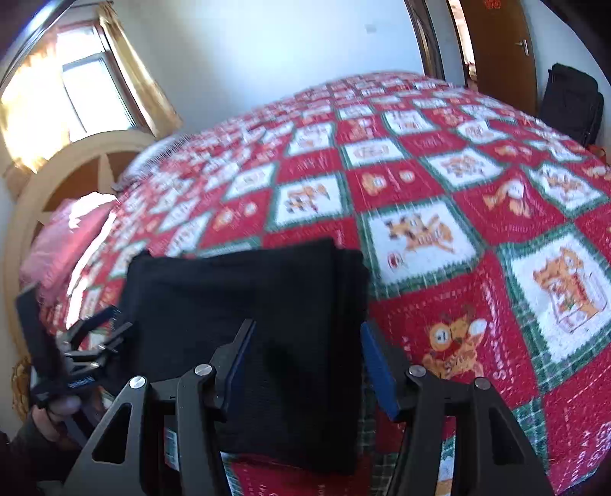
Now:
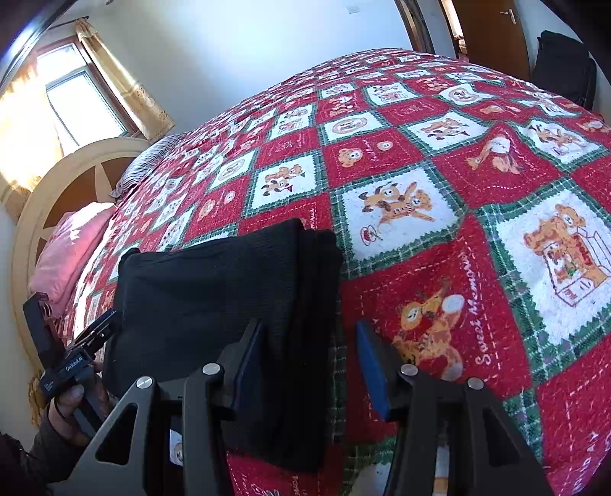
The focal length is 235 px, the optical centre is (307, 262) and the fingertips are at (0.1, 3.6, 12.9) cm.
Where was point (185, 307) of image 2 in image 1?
[209, 314]
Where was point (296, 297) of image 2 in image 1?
[333, 314]
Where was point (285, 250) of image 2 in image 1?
[322, 269]
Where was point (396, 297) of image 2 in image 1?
[424, 319]
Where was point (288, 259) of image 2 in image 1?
[325, 278]
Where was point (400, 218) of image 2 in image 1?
[424, 248]
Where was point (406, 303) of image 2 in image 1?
[432, 324]
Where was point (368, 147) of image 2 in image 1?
[391, 176]
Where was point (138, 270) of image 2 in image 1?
[154, 274]
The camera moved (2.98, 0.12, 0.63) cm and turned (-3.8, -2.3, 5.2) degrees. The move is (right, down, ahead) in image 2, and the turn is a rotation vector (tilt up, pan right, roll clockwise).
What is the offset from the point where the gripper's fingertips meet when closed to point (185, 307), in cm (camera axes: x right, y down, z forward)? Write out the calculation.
Match in image 1: (209, 314)
Lens distortion: too large to triangulate
Estimated depth: about 15.0 cm
Right of the camera: about -8.7 cm
Down from the camera: about 3.2 cm
From the fingertips = (right, down, depth) - fingertips = (-8.7, 3.2, 15.0) - (0.1, 3.6, 12.9) = (-8.8, -0.4, 2.1) cm
Would closing now pinch that exact spot? no
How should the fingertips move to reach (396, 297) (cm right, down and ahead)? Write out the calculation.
Match in image 1: (424, 319)
Lens distortion: too large to triangulate
Estimated depth: about 11.5 cm
Right of the camera: about 4.6 cm
Down from the camera: about 1.8 cm
From the fingertips = (right, down, depth) - fingertips = (4.6, 1.8, 11.5) - (0.1, 3.6, 12.9) = (4.5, -1.8, -1.4) cm
Would closing now pinch that exact spot? no
